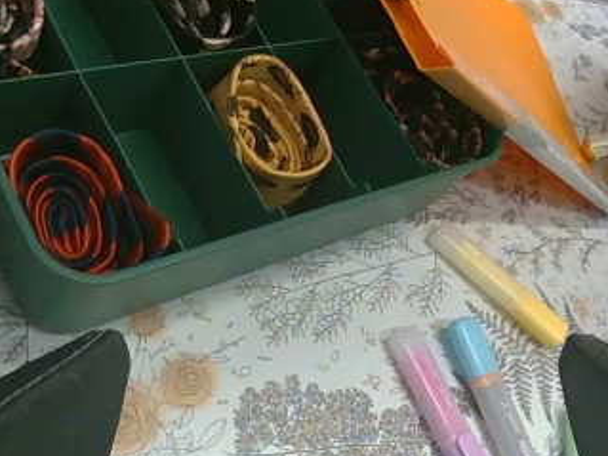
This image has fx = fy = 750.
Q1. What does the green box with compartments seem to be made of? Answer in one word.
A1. Plastic

Q2. Given 30 cm, is point (435, 418) nearer the camera than that?
A2. no

Q3. Camera distance of point (44, 405)?
A3. 11.3 cm

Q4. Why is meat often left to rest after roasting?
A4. So it keeps more of its juices

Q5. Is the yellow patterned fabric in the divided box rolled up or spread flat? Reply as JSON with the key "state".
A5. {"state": "rolled up"}

Q6. How far is the green compartment tray @ (233, 254) from where the picture was taken?
A6. 37.1 cm

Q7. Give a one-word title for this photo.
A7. Organizing

Q8. How distant is point (435, 418) from the green compartment tray @ (233, 254)?
A8. 16.5 cm

